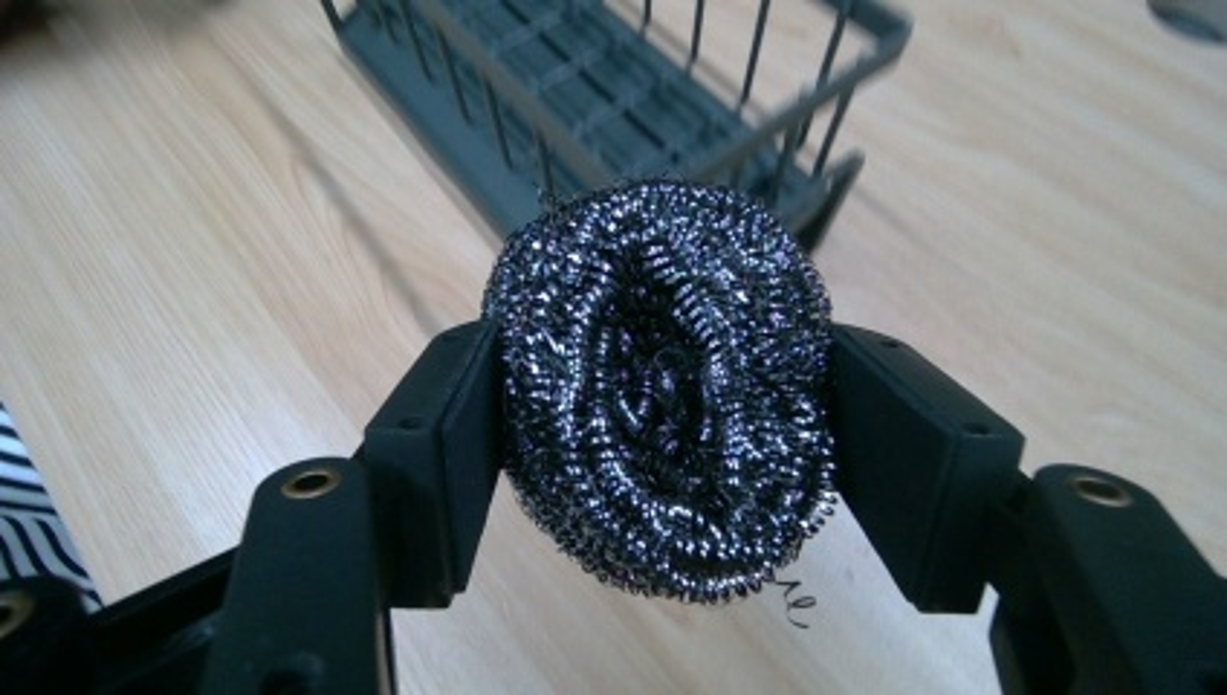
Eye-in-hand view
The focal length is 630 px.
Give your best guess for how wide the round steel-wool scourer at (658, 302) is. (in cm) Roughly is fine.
5
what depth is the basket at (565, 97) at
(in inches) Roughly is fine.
10
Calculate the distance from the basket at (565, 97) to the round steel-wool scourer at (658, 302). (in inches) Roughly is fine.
7
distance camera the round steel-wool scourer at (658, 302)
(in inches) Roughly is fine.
4
